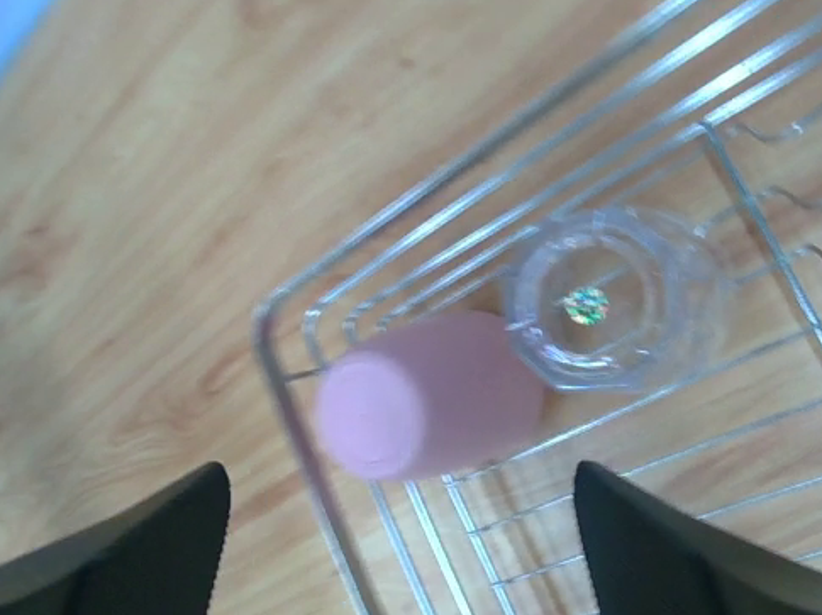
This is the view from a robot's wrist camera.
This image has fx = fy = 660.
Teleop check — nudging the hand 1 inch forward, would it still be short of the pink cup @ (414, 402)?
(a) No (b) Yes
(b) Yes
